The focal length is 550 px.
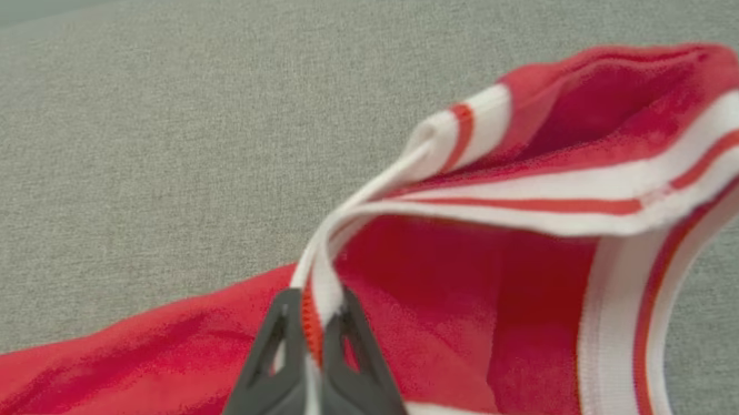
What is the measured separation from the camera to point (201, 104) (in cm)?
28.2

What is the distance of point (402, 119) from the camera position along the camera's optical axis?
263 millimetres

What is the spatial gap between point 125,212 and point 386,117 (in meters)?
0.13

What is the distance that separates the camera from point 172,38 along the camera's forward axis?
0.32 m

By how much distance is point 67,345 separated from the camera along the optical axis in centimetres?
19.8

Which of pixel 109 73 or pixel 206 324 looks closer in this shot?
pixel 206 324

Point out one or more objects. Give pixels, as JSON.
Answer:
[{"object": "garment", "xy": [538, 282]}]

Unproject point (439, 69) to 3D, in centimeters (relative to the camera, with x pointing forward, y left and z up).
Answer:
(28.2, -3.3, 6.7)

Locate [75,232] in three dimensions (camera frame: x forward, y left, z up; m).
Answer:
(0.240, 0.138, -0.011)

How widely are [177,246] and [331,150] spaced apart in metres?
0.08

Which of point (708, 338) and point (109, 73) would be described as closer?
point (708, 338)

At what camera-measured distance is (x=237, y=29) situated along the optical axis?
1.042 ft

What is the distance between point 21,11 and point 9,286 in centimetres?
57.0

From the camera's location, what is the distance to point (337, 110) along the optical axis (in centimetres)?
27.0

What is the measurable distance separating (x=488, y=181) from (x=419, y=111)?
5.02 inches

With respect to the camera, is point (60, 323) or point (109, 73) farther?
point (109, 73)

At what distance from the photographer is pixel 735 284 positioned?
0.674 ft

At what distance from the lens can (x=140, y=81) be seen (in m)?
0.30
